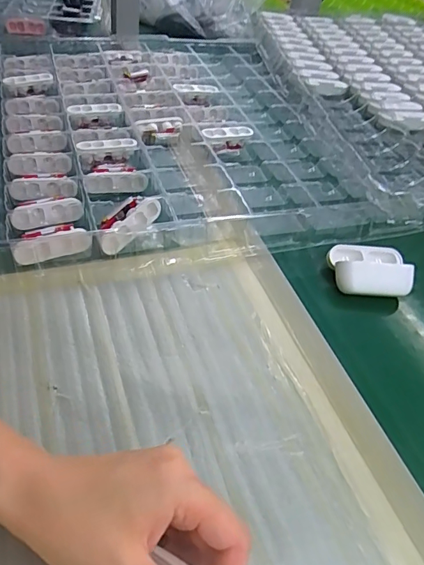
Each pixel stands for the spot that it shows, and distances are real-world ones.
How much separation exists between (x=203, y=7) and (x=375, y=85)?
1.208 ft

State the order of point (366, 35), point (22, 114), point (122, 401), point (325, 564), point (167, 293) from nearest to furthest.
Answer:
point (325, 564)
point (122, 401)
point (167, 293)
point (22, 114)
point (366, 35)

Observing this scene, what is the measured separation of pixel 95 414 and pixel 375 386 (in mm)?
227

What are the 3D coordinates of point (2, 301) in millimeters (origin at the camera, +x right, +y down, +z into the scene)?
(-161, 14, 325)

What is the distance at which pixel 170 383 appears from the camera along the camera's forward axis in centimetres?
29.9

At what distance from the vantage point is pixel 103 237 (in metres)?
0.37

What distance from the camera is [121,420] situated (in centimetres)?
27.9

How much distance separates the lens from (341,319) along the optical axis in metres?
0.41

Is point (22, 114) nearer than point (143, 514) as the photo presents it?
No

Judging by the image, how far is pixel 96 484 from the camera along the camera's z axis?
190mm

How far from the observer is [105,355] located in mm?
308

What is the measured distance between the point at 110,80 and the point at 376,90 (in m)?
0.35

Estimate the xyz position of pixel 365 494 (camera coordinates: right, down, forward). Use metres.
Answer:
(0.089, 0.125, 0.272)

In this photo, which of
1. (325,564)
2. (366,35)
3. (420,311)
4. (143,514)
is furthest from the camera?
(366,35)

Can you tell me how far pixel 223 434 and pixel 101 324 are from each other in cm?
11.9

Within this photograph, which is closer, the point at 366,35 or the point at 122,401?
the point at 122,401

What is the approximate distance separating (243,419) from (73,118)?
1.287 ft

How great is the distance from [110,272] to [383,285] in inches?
9.06

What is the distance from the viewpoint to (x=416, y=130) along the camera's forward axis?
552 millimetres

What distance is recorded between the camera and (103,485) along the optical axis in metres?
0.19

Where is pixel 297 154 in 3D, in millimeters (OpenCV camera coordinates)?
(102, -156, 550)

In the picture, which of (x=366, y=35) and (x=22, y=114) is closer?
(x=22, y=114)

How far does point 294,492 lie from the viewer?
0.873ft
